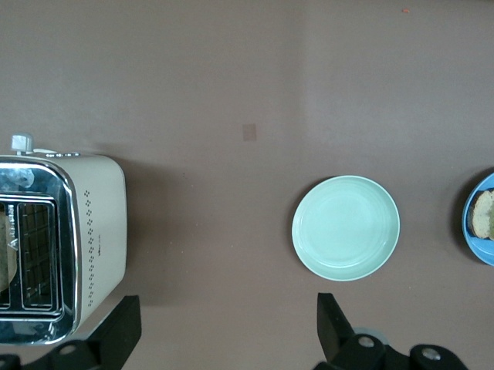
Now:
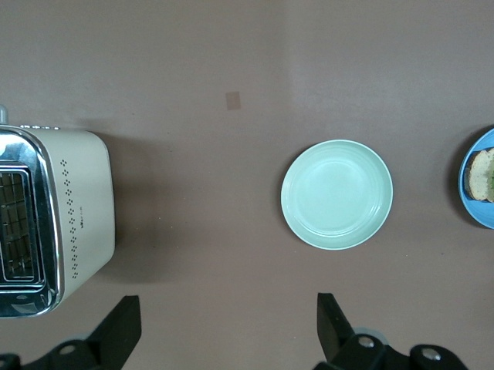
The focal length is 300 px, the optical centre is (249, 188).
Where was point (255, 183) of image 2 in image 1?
[266, 213]
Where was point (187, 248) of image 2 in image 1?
[197, 273]
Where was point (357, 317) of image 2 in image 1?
hidden
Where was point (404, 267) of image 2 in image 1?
[406, 299]
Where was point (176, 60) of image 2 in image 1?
[196, 91]
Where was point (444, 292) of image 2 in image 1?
[445, 325]
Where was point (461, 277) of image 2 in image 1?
[462, 310]
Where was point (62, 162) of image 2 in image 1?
[86, 193]
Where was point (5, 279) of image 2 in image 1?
[23, 307]
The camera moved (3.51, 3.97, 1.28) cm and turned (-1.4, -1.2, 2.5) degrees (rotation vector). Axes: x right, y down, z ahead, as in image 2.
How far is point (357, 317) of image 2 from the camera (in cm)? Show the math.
In image 1: hidden, so can't triangulate
Depth by eye ≈ 59.0 cm
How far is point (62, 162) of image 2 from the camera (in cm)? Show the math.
In image 1: (86, 193)
Lens distortion: small
Without the rotation = (86, 193) rotated by (1.4, 1.2, -2.5) degrees = (94, 193)
Shift in x = 94 − 62 = 32 px
Pixels from centre = 94 − 249 = -155 px
Depth = (focal length × move right − pixels from centre × move ahead) / shift = (300 × 3.51 − (-155) × 1.28) / 32 = (1053 − (-198.4)) / 32 = 1251.4 / 32 = 39.1 cm
